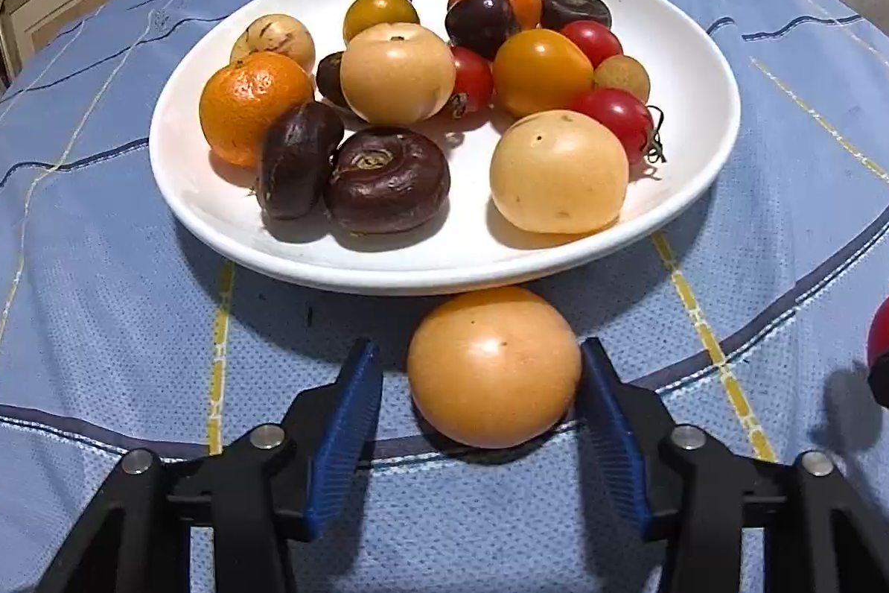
With y pointing up, when moving the mouse from the large round tan-orange fruit at pixel x=492, y=358 to the pale yellow fruit at pixel x=558, y=167, is the vertical offset positive or negative?

Positive.

Cutting away the image from the bottom up, is the pale yellow fruit at pixel x=558, y=167 gone before the large round tan-orange fruit at pixel x=492, y=358?

No.

